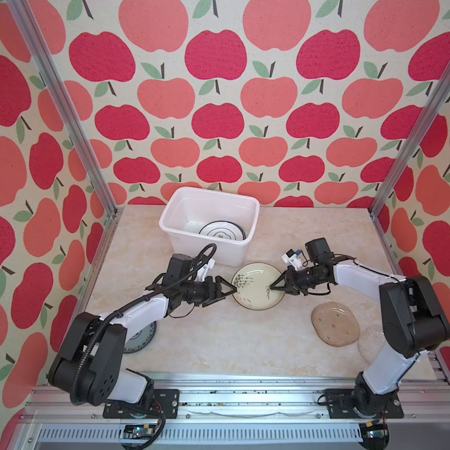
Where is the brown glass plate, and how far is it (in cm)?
(334, 323), 90.8 cm
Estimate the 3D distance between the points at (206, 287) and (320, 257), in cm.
33.3
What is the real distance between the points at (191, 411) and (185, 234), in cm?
51.5
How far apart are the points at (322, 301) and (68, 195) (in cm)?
94.3
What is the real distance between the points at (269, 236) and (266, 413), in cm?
62.3
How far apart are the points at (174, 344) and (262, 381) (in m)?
0.292
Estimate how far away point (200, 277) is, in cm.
81.2
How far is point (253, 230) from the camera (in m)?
0.928
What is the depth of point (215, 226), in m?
1.110
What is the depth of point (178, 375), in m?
1.054
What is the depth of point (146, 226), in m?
1.173
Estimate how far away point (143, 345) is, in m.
0.846
